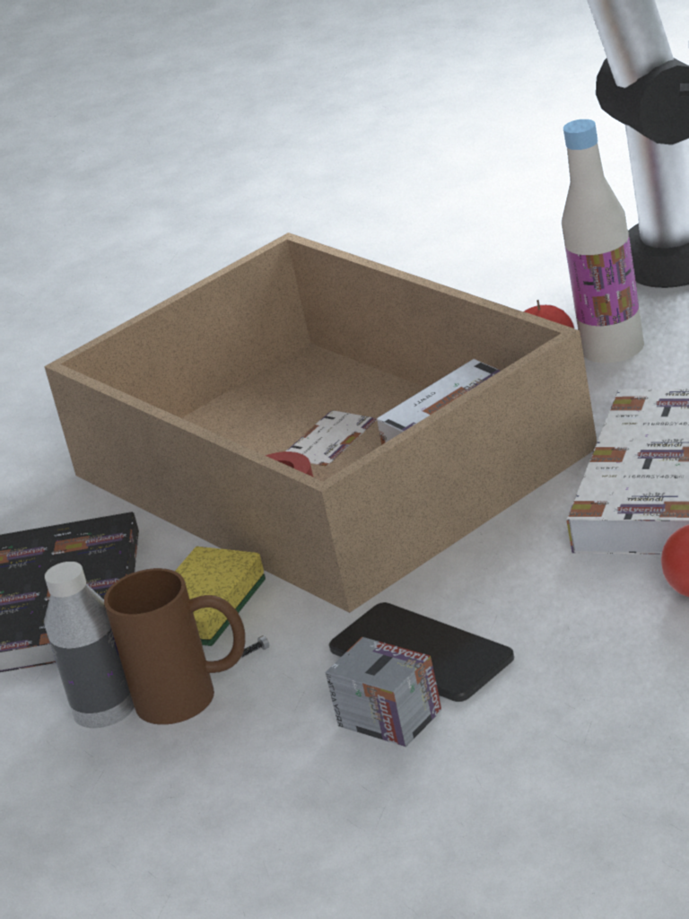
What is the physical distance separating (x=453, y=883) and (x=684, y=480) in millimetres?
474

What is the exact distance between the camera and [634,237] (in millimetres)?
2401

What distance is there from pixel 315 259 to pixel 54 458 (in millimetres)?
317

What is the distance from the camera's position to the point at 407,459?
1986 mm

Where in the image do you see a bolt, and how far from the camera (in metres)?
[257,645], 1.964 metres

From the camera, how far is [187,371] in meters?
2.31

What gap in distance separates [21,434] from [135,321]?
0.637 feet

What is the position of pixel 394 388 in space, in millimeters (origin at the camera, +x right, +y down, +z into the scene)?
(48, -68, 2297)

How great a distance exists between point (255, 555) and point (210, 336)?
0.35 m

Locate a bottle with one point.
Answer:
[85, 649]

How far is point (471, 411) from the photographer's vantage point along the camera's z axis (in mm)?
2020

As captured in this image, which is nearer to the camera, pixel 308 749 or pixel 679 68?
pixel 308 749

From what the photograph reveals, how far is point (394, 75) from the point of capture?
2981 millimetres

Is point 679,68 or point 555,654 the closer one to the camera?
point 555,654

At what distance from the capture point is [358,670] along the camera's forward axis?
5.993ft

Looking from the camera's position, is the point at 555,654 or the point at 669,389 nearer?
the point at 555,654

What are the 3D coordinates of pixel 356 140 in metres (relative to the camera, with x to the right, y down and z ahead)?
(0.014, -0.376, 2.831)

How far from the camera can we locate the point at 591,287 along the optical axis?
87.70 inches

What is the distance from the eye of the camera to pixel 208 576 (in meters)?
2.03
